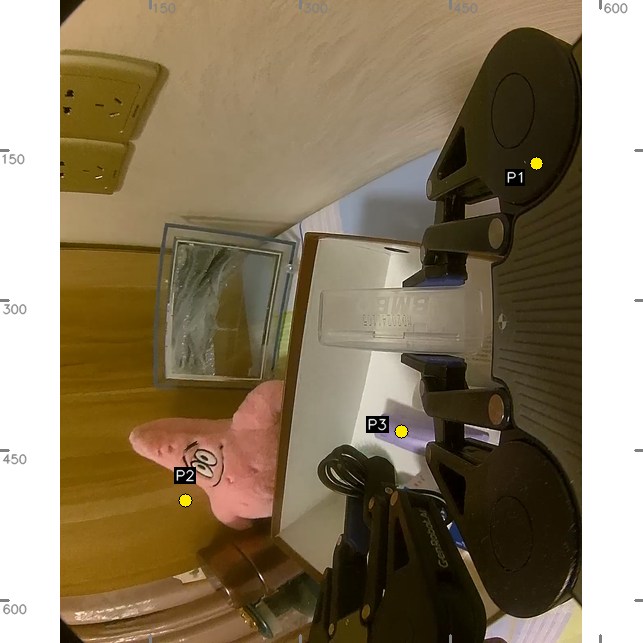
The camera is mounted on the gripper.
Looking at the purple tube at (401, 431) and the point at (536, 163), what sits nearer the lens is the point at (536, 163).
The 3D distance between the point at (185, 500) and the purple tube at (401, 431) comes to 32.7 cm.
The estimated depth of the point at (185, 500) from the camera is 33.8 cm.
